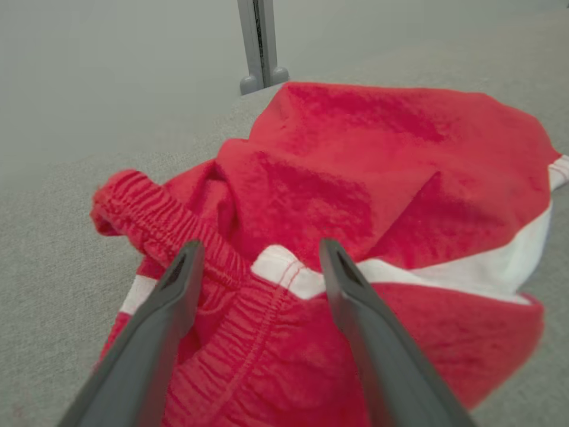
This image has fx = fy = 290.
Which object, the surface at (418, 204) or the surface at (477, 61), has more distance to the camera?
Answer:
the surface at (477, 61)
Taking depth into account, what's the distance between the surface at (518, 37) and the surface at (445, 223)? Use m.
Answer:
0.366 metres
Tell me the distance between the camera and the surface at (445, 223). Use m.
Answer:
0.144 metres
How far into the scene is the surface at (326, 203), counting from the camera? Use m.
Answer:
0.138 metres
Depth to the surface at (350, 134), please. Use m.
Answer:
0.179 metres
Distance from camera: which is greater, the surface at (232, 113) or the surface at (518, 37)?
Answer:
the surface at (518, 37)
